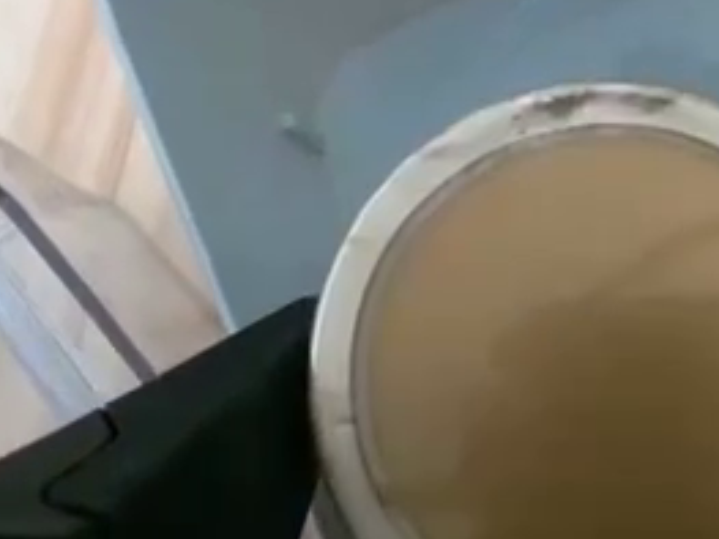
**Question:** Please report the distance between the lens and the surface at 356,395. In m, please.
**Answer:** About 0.088 meters

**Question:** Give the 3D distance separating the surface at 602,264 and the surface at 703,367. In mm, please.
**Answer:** About 14 millimeters

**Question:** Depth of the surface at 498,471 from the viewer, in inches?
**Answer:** About 3.4 inches

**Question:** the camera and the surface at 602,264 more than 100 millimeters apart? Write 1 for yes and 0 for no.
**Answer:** 0

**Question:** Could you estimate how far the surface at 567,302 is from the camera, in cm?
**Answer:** About 8.4 centimeters

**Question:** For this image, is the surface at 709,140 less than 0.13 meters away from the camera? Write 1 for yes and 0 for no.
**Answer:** 1

